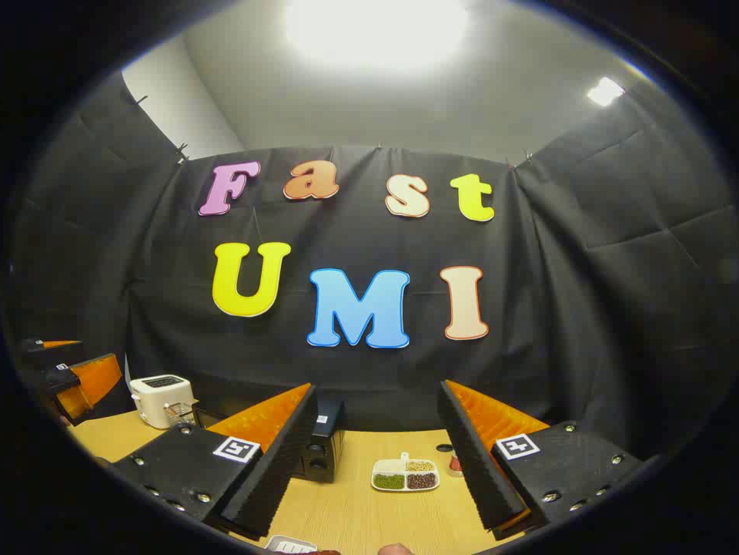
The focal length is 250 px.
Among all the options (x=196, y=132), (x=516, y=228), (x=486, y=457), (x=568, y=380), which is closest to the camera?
(x=486, y=457)

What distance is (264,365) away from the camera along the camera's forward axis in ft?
2.359

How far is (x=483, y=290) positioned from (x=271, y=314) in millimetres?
724

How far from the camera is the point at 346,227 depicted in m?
0.851

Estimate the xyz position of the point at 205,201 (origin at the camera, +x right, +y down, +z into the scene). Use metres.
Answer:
(-0.725, -0.381, 0.870)

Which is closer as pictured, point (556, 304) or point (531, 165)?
point (556, 304)

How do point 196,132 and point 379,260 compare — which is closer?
point 379,260

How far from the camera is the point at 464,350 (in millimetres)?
732

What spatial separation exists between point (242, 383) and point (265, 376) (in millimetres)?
97

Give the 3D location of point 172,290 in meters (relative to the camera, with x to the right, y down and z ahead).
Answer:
(-0.805, 0.057, 0.771)

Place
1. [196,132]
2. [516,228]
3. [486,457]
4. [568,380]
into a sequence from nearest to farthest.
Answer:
[486,457] < [568,380] < [516,228] < [196,132]

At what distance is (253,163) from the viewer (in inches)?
36.72

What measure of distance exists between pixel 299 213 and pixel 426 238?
0.474 m

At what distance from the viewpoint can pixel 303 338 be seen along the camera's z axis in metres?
0.747

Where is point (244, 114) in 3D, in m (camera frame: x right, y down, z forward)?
(-1.431, -2.098, 1.944)

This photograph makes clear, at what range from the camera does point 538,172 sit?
0.834m

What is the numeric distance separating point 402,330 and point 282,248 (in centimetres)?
51.5

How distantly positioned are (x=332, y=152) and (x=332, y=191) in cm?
26.8

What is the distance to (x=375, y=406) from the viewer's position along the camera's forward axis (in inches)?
26.84

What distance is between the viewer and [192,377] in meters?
0.688

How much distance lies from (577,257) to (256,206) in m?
1.223

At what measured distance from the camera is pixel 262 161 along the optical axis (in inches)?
37.13

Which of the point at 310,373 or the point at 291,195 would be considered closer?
the point at 310,373
